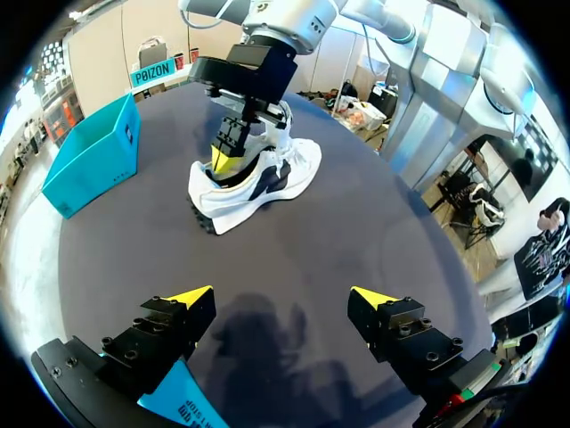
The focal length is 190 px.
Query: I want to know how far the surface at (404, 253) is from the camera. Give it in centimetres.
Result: 33.2 cm
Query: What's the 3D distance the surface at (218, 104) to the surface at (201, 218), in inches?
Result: 19.8 in
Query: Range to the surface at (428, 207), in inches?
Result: 59.0 in
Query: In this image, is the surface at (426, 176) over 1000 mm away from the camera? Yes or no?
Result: no
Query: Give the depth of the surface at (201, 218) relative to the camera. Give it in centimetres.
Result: 30.6 cm
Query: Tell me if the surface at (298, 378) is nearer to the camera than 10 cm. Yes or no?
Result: no
